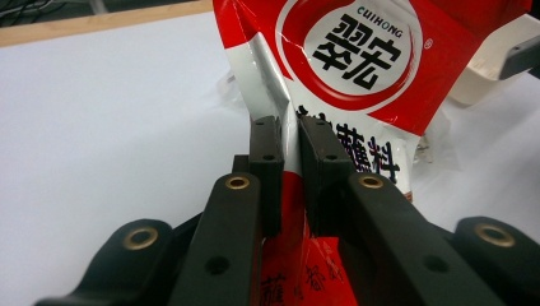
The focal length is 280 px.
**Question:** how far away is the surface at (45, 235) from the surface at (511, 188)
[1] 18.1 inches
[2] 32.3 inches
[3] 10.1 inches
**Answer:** 1

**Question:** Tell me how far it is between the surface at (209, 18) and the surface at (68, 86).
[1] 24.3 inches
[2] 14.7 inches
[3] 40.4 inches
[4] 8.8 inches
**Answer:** 4

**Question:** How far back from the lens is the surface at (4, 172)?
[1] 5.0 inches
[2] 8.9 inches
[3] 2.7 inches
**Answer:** 2

